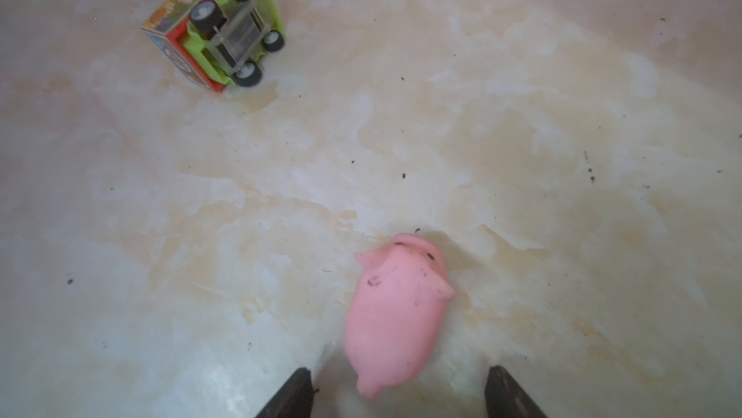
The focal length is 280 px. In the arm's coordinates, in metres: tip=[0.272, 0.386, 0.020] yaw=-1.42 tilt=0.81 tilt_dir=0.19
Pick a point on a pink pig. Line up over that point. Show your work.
Pink pig: at (404, 291)
Where the gripper would land: (398, 384)
Gap right in the image ≈ 0.003 m
Gap up in the image ≈ 0.026 m
Image right, in the arm's axes = (cos(yaw), sin(yaw)) = (cos(-1.42), sin(-1.42)) = (0.150, -0.989)
Image up, in the arm's axes = (-sin(yaw), cos(yaw)) = (0.989, 0.150)
Move = gap right · image right + gap up · image up = 0.003 · (0.150, -0.989) + 0.026 · (0.989, 0.150) = (0.026, 0.001) m
New position = tip + move = (0.272, 0.386) + (0.026, 0.001) = (0.298, 0.387) m
Distance to move = √(0.026² + 0.001²) = 0.026 m
Already lined up (within 0.02 m)? 0.026 ≥ 0.02, so no
